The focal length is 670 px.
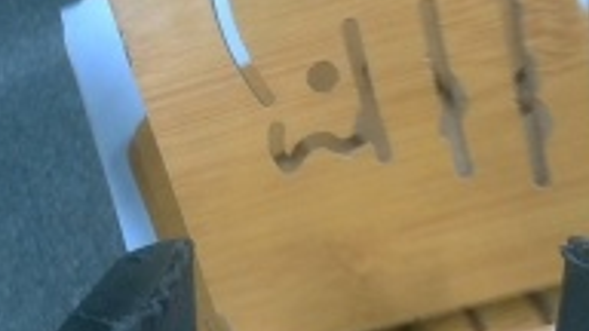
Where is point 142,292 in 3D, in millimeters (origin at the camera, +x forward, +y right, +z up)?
(81, -18, -16)

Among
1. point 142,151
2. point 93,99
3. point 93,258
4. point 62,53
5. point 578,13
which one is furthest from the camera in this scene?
point 62,53

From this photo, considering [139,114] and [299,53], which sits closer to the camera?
[299,53]

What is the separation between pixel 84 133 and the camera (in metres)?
1.188

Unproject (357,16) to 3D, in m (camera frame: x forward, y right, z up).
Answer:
(0.129, 0.012, 0.028)

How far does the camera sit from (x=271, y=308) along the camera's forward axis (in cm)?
13.9

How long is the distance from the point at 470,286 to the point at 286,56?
0.061 m

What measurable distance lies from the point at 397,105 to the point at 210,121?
36 millimetres

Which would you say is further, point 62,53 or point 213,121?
point 62,53

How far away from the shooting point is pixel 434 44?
0.129 m

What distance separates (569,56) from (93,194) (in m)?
1.045

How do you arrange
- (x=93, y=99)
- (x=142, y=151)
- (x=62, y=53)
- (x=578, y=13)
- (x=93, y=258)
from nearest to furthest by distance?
(x=578, y=13)
(x=142, y=151)
(x=93, y=99)
(x=93, y=258)
(x=62, y=53)

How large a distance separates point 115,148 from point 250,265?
0.325 ft

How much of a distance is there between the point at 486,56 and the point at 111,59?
15.3 cm

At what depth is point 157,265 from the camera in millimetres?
90

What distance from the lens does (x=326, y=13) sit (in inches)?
5.06

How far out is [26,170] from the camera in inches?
45.80

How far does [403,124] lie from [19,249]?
1.043 metres

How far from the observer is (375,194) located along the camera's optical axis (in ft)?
0.442

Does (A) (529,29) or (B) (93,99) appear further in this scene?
(B) (93,99)

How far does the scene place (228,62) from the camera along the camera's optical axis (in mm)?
130

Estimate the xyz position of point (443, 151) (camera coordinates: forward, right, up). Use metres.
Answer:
(0.133, 0.030, 0.003)

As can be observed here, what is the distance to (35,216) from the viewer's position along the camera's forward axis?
1.097m
